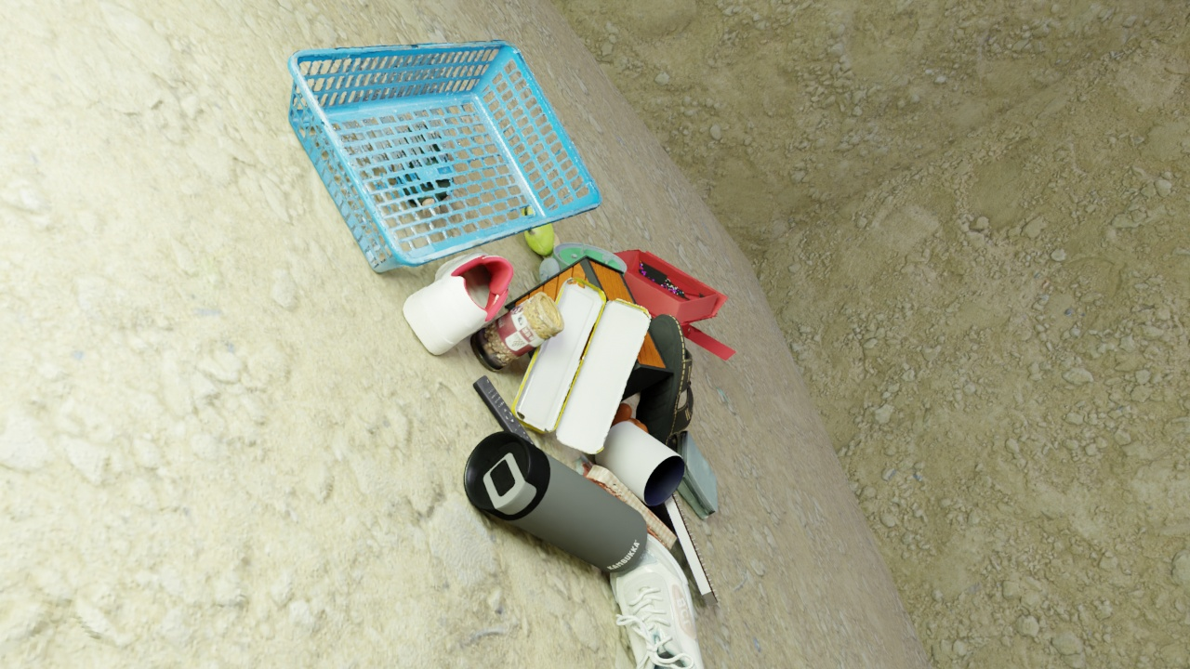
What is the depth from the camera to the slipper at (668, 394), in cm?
132.9
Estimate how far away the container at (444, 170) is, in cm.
102.1
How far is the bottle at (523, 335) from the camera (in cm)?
104.8
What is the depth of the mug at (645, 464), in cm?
117.3
